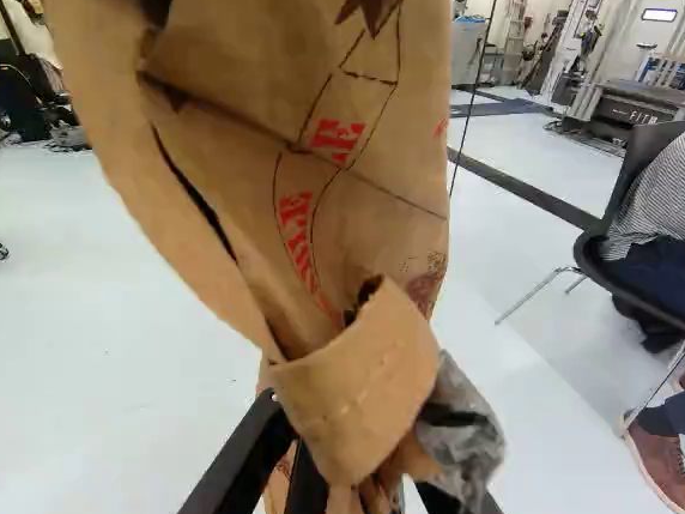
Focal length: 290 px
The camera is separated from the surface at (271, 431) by 10.8 centimetres.
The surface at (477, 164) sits 295.2 centimetres from the camera.
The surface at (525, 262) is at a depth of 167.1 centimetres.
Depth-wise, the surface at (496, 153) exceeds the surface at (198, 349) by 210.7 centimetres.
